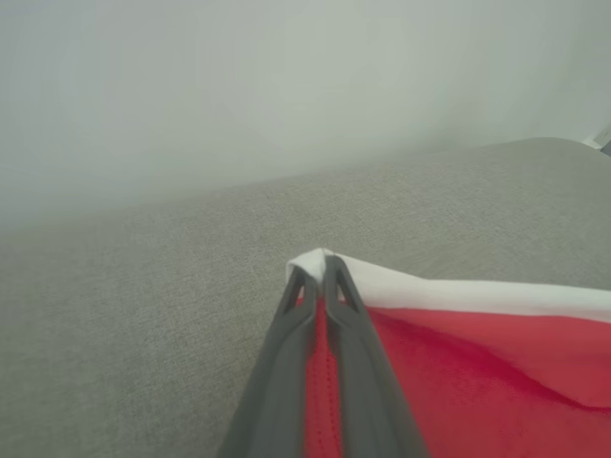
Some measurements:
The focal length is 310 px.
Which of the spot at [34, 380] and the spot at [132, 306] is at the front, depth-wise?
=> The spot at [34, 380].
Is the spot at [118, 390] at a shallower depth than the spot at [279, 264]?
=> Yep.
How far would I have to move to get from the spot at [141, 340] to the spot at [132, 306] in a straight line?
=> 2.1 centimeters.
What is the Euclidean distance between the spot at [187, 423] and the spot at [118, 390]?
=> 3.5 centimeters.
